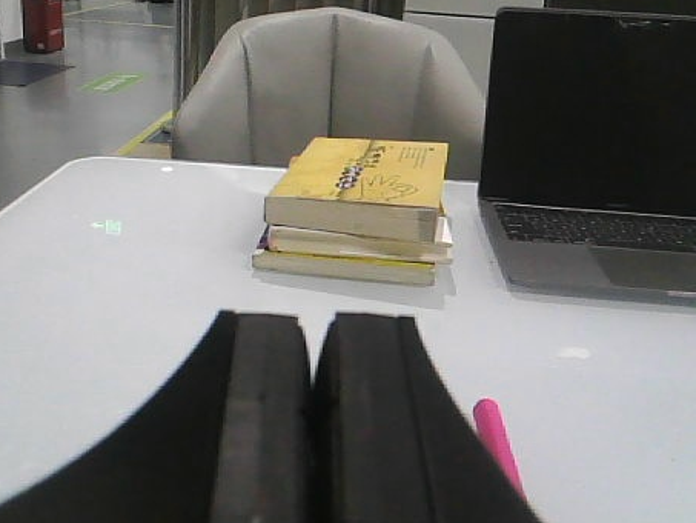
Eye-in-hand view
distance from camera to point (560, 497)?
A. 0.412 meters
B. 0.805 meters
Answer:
A.
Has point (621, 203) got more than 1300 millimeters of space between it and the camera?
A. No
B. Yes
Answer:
A.
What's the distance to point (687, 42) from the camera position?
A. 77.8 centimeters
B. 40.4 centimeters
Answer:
A.
